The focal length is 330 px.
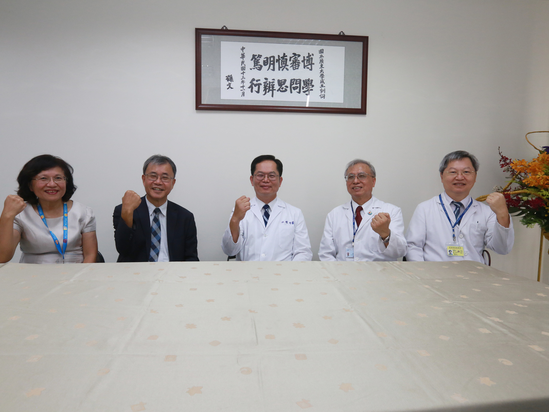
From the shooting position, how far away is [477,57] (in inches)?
115

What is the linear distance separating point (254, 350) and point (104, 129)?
7.91 feet

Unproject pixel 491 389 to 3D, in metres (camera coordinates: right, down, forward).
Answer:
(0.43, 0.36, 0.67)

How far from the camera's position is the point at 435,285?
4.18 feet

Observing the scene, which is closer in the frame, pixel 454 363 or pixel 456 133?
pixel 454 363

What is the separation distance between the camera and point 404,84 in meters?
2.86

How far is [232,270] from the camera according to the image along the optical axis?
144 cm

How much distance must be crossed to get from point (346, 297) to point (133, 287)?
768 mm

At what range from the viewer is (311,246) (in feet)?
9.60

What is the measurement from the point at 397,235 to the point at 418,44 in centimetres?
182

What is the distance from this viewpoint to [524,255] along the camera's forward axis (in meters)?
3.11

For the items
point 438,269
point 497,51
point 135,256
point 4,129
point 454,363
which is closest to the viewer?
point 454,363

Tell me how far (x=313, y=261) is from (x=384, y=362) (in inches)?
33.4

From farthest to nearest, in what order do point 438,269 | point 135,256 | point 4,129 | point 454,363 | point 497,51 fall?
1. point 497,51
2. point 4,129
3. point 135,256
4. point 438,269
5. point 454,363

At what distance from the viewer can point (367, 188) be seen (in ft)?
7.67

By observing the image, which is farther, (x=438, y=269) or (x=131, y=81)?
(x=131, y=81)

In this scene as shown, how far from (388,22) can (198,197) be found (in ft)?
7.10

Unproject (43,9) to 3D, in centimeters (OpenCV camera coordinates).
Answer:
(-176, -150, 242)

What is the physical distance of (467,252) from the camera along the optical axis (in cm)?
224

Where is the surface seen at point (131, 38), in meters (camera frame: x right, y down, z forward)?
(-1.12, -1.31, 2.53)

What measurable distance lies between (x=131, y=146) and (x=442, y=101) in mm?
2683

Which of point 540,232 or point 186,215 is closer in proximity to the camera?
point 186,215

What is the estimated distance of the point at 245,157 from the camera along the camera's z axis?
8.95 feet
